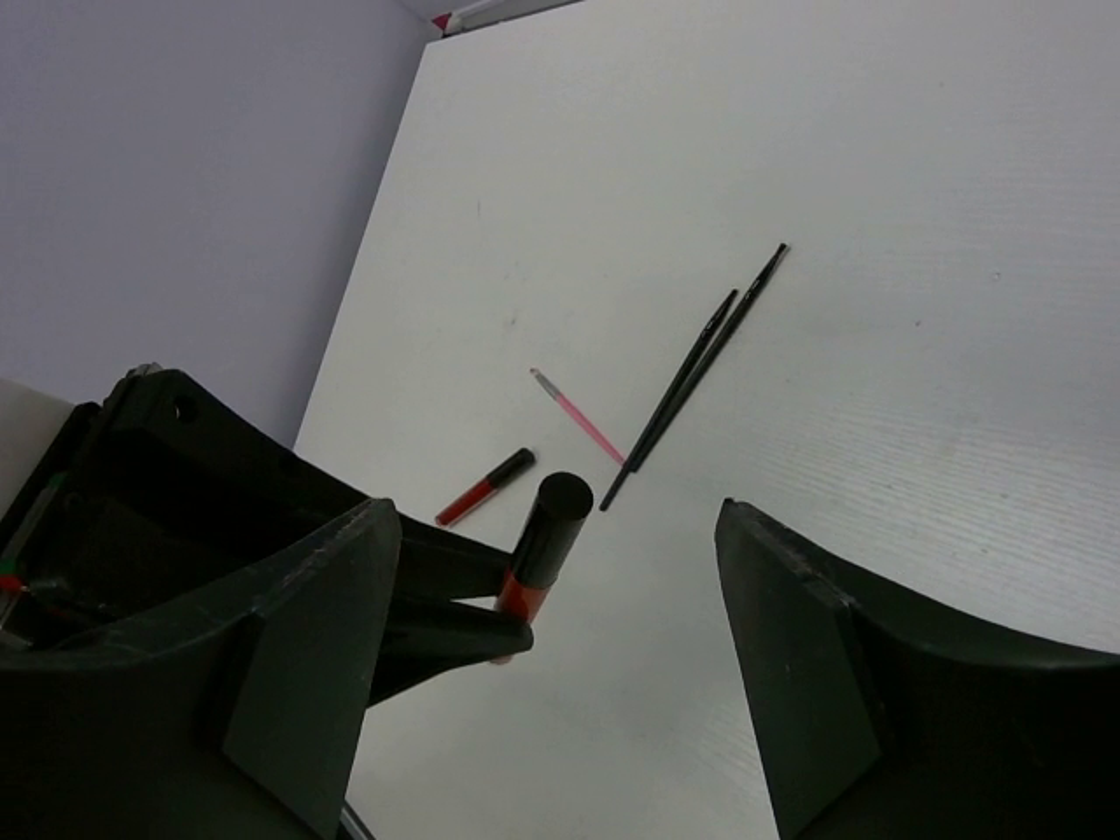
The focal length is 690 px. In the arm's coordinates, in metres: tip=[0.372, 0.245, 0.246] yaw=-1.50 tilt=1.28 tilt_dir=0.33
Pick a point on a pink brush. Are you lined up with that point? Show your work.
Pink brush: at (578, 419)
Going straight down, the gripper lands at: (900, 587)
Gap right in the image ≈ -0.192 m
Gap up in the image ≈ 0.126 m
Image right, in the arm's axes = (cos(yaw), sin(yaw)) = (cos(-1.50), sin(-1.50)) = (0.071, -0.997)
Image up, in the arm's axes = (-sin(yaw), cos(yaw)) = (0.997, 0.071)
Move = gap right · image right + gap up · image up = -0.192 · (0.071, -0.997) + 0.126 · (0.997, 0.071) = (0.112, 0.200) m
New position = tip + move = (0.372, 0.245) + (0.112, 0.200) = (0.484, 0.445) m
Length of the move = √(0.112² + 0.200²) = 0.229 m
Lined up (within 0.02 m)? 0.229 ≥ 0.02, so no
